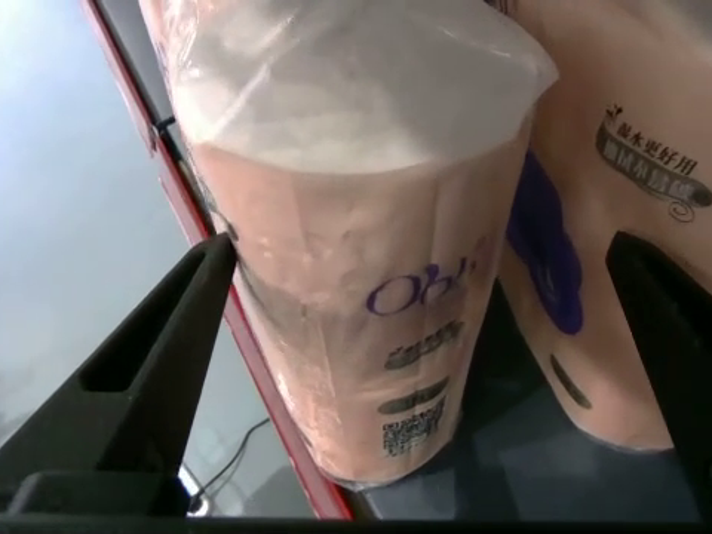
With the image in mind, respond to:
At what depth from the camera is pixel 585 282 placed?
0.519 ft

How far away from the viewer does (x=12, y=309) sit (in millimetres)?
1535

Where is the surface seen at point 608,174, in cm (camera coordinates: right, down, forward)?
(6.6, -2.4, 12.3)

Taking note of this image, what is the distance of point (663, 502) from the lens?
0.201 metres

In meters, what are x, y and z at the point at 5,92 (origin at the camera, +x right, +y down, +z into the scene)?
(-1.462, -0.730, 2.096)

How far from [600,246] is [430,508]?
0.149m

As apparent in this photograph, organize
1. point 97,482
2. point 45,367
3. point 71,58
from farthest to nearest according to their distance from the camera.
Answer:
point 71,58, point 45,367, point 97,482

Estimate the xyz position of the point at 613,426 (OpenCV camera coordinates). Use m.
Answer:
(0.109, 0.068, 0.200)

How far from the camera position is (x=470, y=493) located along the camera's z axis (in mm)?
223

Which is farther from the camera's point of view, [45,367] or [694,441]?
[45,367]

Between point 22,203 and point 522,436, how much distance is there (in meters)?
1.990

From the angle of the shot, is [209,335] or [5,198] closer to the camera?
[209,335]

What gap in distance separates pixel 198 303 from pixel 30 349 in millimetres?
1640

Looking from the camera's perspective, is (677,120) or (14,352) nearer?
(677,120)

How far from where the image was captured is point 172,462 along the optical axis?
0.090 m

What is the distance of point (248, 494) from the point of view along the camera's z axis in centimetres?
114.4

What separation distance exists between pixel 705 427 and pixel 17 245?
1.973 m

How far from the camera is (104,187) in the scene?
170.6 centimetres

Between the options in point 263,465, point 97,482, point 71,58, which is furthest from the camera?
point 71,58

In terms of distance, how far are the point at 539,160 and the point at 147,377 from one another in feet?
0.432

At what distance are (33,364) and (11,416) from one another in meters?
0.144

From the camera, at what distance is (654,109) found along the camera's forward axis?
9.8 centimetres

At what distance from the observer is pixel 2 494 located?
0.063 m
